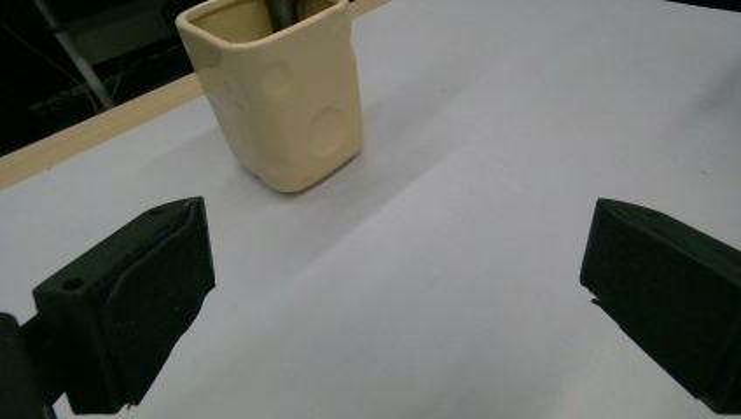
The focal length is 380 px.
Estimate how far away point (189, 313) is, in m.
0.083
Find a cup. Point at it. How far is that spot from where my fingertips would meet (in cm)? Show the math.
Where the fingertips would meet: pixel (405, 231), depth ≈ 11.2 cm
Cup: pixel (282, 89), depth ≈ 20.4 cm
Forward = object depth - fingertip depth = 20.4 - 11.2 = 9.2 cm
Right of the fingertips ≈ -5.7 cm
Down from the fingertips ≈ -7.1 cm
Straight-line distance = sqrt(forward^2 + right^2 + down^2) = sqrt(9.2^2 + (-5.7)^2 + (-7.1)^2) = 12.9 cm
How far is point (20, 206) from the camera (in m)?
0.276
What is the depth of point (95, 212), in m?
0.267
